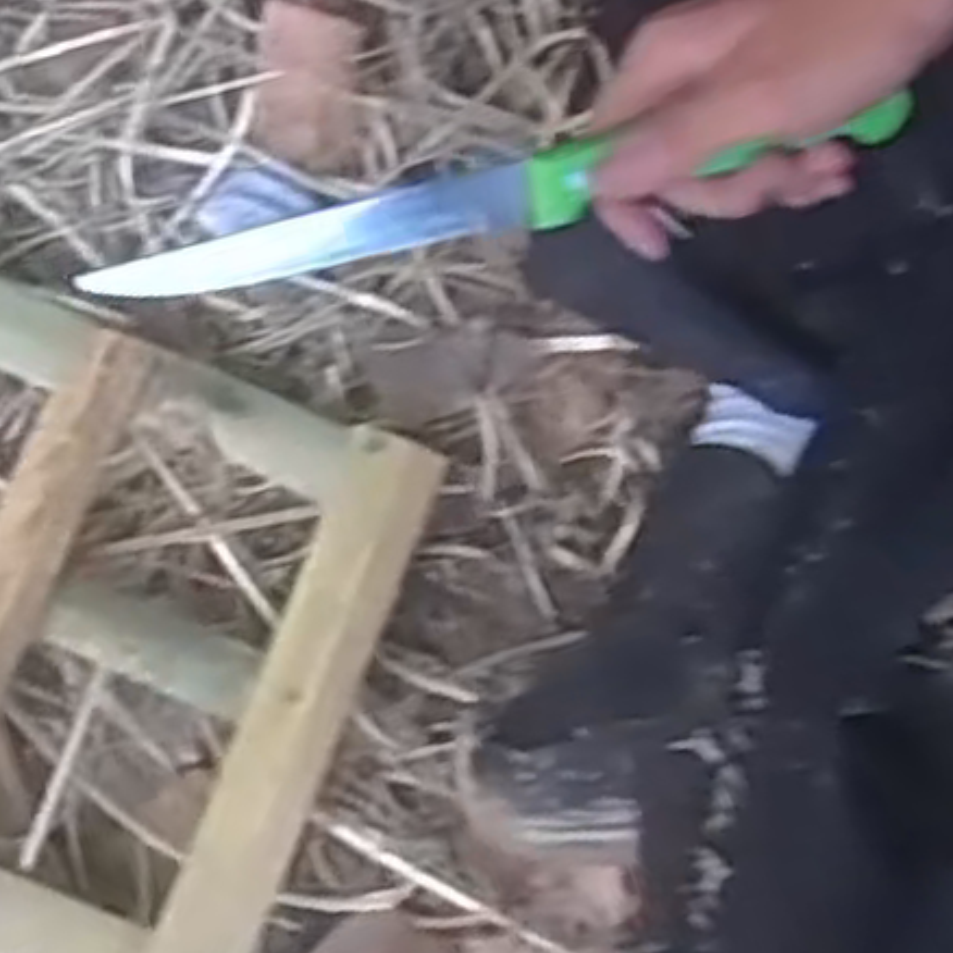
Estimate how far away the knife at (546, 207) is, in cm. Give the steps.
Edge pixels: (111, 301), (911, 97)
Real span parallel to the image plane ≈ 25.8 cm
Span in the image = √((911 − 111)² + (301 − 97)²) = 826 px
Focal length ≈ 1540 px
Depth = focal length × real span ÷ span in the image = 1540 × 25.8 ÷ 826 = 48.1 cm
